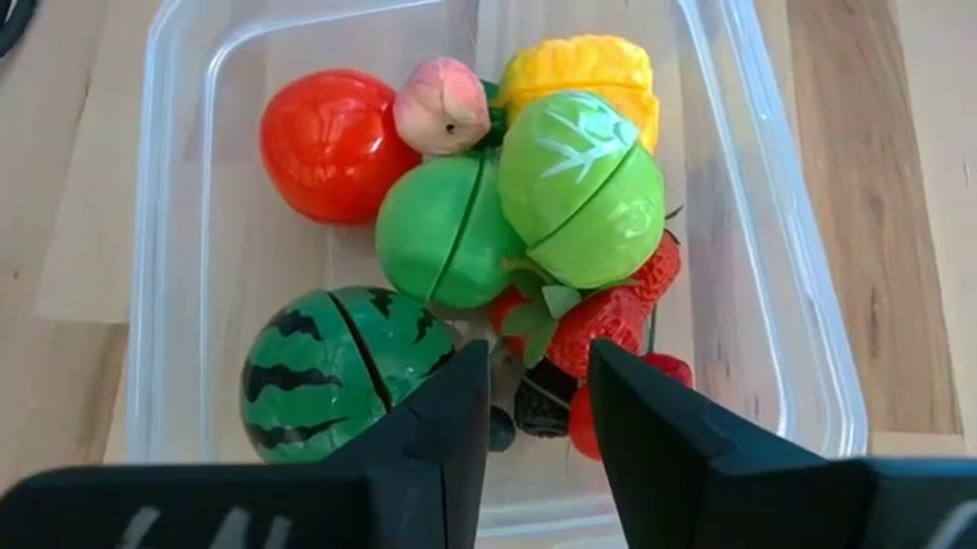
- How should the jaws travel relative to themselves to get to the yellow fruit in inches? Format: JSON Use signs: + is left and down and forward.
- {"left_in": -0.9, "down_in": -2.6, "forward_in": 3.3}
